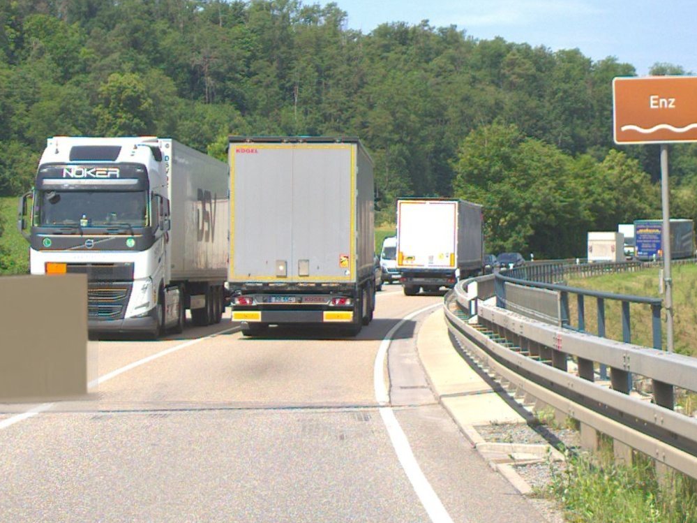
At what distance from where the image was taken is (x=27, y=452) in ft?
61.6

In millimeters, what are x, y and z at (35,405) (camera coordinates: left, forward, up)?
(3311, 25236, -1516)

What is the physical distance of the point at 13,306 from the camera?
5073 centimetres

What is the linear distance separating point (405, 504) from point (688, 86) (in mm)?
8177

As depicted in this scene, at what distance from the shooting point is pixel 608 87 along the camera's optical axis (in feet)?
72.4

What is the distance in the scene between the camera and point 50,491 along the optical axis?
1551 cm

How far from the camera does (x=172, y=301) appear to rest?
46684mm

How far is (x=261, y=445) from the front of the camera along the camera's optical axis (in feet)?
64.8

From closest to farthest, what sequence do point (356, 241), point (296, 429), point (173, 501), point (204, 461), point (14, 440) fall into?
1. point (173, 501)
2. point (204, 461)
3. point (14, 440)
4. point (296, 429)
5. point (356, 241)

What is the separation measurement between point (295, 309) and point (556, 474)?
2914cm

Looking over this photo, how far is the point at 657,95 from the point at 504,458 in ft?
14.9

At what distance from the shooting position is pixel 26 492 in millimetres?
15509

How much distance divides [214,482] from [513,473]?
2.37 meters

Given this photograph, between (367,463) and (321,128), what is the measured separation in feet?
91.5

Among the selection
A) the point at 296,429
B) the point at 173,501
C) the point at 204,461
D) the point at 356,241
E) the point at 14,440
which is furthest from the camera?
the point at 356,241

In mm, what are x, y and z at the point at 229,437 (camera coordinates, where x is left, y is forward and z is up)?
(1015, 20405, -1493)

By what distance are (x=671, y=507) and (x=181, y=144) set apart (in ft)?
117

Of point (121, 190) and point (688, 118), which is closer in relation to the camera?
point (688, 118)

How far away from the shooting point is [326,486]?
53.2ft

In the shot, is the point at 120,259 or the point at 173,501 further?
the point at 120,259

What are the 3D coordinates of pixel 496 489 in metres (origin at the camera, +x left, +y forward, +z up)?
(-0.99, 15.99, -1.51)

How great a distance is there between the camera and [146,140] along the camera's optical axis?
48146mm

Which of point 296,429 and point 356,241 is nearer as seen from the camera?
point 296,429
